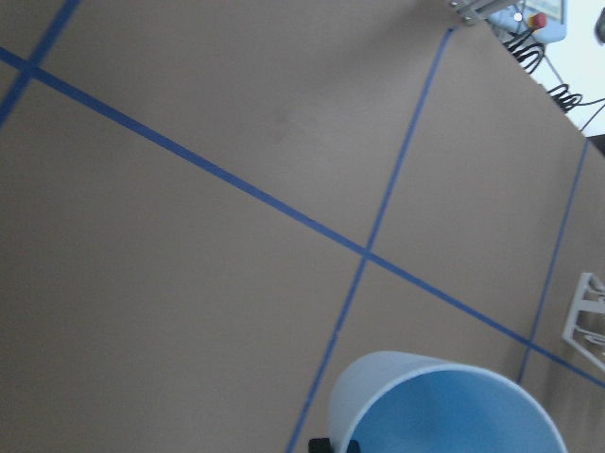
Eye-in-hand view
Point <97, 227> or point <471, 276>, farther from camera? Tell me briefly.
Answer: Point <471, 276> is more distant.
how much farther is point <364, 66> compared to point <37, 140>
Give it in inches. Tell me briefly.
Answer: That's about 7.0 in.
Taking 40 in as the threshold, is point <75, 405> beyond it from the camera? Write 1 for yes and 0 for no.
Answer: 0
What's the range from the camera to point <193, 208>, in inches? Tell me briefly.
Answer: About 17.1 in.
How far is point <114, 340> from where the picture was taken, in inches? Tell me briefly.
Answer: It's about 15.7 in away.
